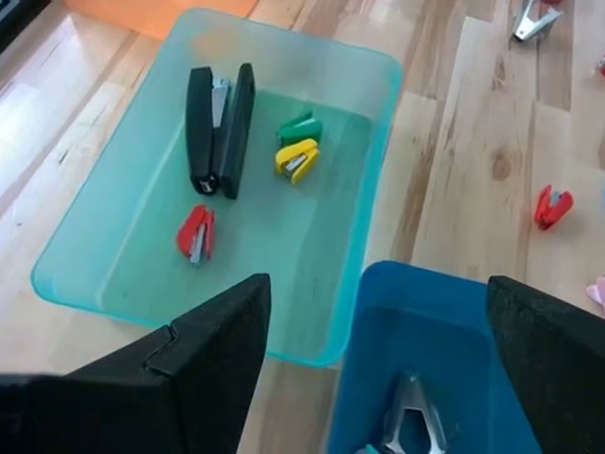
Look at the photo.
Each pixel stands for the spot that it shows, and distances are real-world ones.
distance pixel (482, 238) to pixel (533, 110):
175 mm
pixel (482, 238) observed depth:
343 mm
range to pixel (109, 267):
319 mm
pixel (506, 389) depth value:
279 mm
distance camera to pixel (306, 59):
363 mm
pixel (306, 59) to pixel (109, 267) straight line:
235 mm
